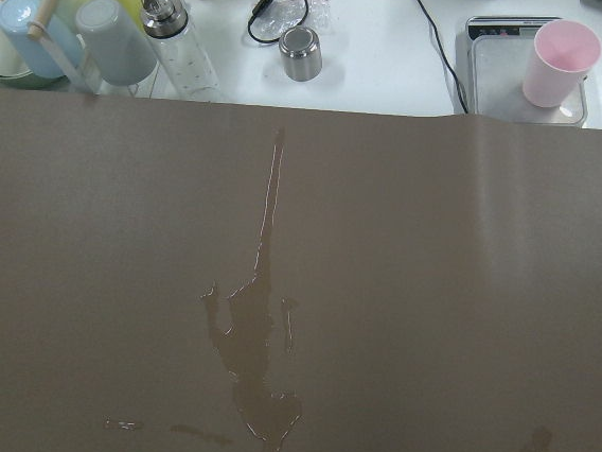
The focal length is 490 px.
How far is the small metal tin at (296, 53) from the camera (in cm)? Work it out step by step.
Real size: about 5.2 cm
Edge pixels: (282, 57), (319, 49)
Size in pixels = sqrt((319 - 282)^2 + (57 - 49)^2) = 38 px
Distance from the camera = focal length * real size / size in pixels = 490 * 5.2 / 38 = 67.1 cm
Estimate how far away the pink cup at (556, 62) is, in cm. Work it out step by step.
Real size: about 6.5 cm
Edge pixels: (534, 45), (579, 81)
Size in pixels = sqrt((579 - 534)^2 + (81 - 45)^2) = 58 px
Distance from the camera = focal length * real size / size in pixels = 490 * 6.5 / 58 = 54.9 cm
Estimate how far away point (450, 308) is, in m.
0.482
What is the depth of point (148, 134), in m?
0.572
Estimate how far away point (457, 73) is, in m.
0.694
